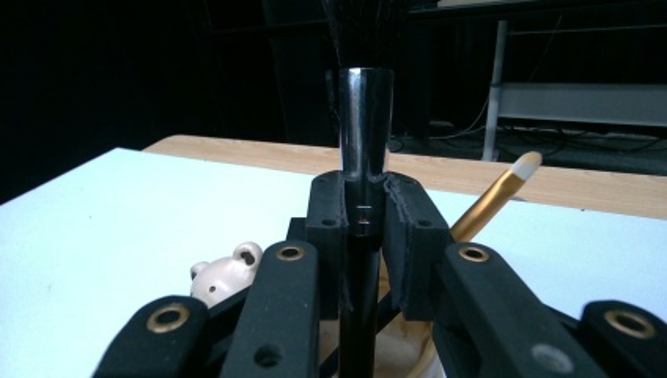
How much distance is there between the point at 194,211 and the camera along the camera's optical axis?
1.112 feet

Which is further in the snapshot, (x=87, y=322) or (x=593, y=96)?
(x=593, y=96)

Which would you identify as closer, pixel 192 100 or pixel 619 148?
pixel 192 100

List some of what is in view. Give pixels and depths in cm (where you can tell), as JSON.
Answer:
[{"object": "gold-handled brush", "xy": [494, 196], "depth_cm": 11.0}, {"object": "makeup brush", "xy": [362, 158]}, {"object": "tan pot", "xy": [409, 348]}]

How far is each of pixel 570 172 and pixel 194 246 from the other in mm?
357

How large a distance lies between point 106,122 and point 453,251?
1.326 m

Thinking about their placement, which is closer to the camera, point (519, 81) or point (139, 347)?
point (139, 347)

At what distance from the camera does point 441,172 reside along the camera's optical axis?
1.185ft

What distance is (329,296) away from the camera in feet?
0.258

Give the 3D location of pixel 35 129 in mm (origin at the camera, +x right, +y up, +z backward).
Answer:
(-822, 166, -938)

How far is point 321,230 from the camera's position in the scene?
7.6 centimetres

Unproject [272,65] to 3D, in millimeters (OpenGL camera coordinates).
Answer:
(-235, 495, -1354)

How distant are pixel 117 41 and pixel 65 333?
1.203 metres

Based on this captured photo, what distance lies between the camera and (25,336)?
23.5 cm

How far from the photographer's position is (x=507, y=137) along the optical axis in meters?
1.787

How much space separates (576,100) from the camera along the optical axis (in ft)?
4.262

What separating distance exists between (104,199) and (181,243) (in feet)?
0.536

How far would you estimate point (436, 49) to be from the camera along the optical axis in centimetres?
150.5
